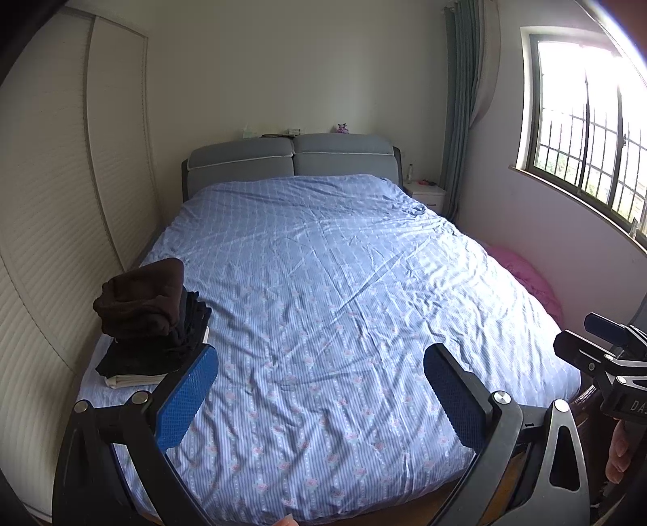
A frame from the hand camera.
Q: Camera-to-point at (494, 379) range? [inches] Roughly is fine.
A: 20 inches.
Q: Which has more distance from the camera: the point at (154, 105) or the point at (310, 460)?
A: The point at (154, 105).
Q: Distance to the point at (449, 215) exceeds distance to the point at (257, 235) by how much? [inches] Roughly is fine.
A: 43 inches.
Q: What depth would a depth sensor at the camera report for the point at (184, 219)? [inches] Roughly is fine.
A: 55 inches.
